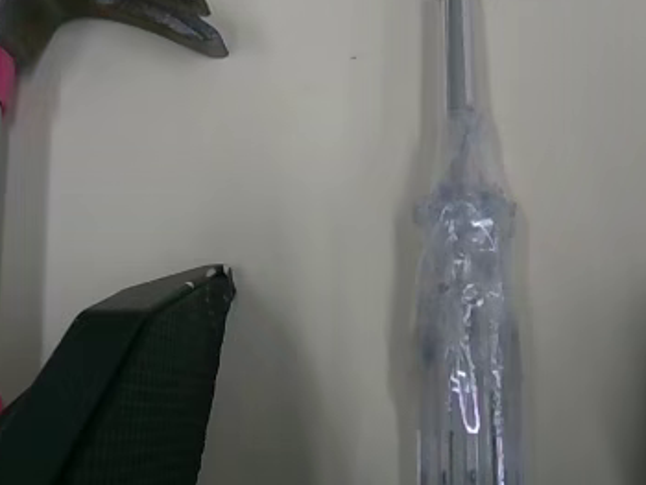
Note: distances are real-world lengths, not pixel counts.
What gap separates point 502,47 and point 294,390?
0.208ft

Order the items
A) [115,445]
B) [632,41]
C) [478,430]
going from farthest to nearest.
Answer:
[632,41] → [478,430] → [115,445]

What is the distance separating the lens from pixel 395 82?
0.380 ft

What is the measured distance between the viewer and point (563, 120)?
10.9 cm

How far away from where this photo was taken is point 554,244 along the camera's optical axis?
4.04 inches

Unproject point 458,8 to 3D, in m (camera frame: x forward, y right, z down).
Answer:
(0.117, 0.022, -0.038)

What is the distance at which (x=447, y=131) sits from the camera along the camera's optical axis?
111 millimetres

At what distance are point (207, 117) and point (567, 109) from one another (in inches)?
2.26

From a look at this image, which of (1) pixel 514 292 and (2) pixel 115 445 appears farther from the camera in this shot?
(1) pixel 514 292

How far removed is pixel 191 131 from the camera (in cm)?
11.9

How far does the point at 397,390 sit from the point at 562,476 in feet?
0.081

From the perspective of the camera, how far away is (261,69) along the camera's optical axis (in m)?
0.121

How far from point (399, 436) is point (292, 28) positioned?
0.069 m

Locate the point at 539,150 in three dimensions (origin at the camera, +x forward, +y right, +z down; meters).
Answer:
(0.108, 0.033, -0.014)

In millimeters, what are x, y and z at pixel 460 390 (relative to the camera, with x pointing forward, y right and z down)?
(93, 18, 19)

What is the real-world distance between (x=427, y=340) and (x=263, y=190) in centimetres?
3.5

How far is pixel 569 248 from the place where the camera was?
0.335 ft

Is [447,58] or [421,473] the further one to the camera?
[447,58]

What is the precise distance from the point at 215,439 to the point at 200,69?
2.36 inches

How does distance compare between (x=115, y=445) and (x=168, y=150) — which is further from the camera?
(x=168, y=150)

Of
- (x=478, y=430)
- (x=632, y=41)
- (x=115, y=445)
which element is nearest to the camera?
(x=115, y=445)

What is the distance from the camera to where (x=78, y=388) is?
0.067m

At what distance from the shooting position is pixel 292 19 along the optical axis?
123mm
